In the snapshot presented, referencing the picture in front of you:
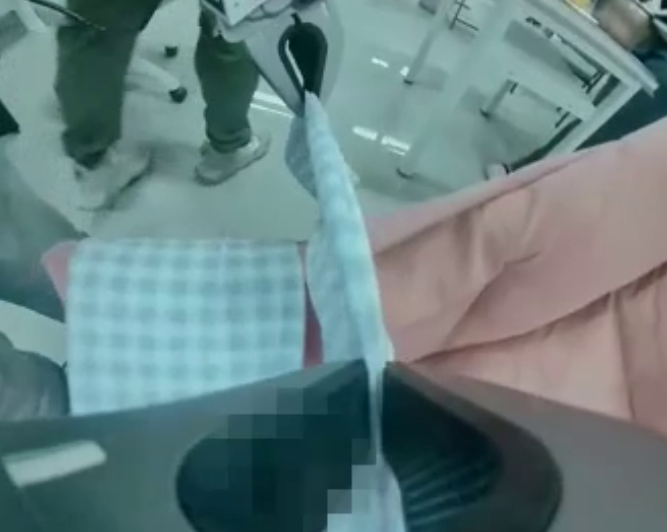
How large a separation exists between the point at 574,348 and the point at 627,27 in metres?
1.042

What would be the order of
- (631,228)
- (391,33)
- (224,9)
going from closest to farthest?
(224,9) → (631,228) → (391,33)

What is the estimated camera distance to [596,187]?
20.8 centimetres

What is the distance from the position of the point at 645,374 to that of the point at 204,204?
105.0 centimetres

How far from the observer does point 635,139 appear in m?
0.191

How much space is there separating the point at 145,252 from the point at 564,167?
37.2 centimetres

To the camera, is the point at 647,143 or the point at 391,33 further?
the point at 391,33

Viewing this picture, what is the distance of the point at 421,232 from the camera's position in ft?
0.848

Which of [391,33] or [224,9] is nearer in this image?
[224,9]

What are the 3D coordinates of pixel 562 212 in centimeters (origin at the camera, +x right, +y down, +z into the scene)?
(20.2, -4.2, 22.3)

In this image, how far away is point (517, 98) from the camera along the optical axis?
1.679 meters

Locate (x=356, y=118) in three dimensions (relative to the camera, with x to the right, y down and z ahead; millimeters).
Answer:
(90, -636, 1225)

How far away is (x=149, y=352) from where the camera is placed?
22.5 centimetres

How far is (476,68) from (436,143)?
0.584 metres

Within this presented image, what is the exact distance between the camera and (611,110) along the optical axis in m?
0.660

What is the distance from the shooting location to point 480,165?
1287 millimetres

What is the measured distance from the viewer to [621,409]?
0.824 ft

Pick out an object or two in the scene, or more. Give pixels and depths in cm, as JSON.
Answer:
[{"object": "checked cloth", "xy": [179, 317], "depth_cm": 23.3}]
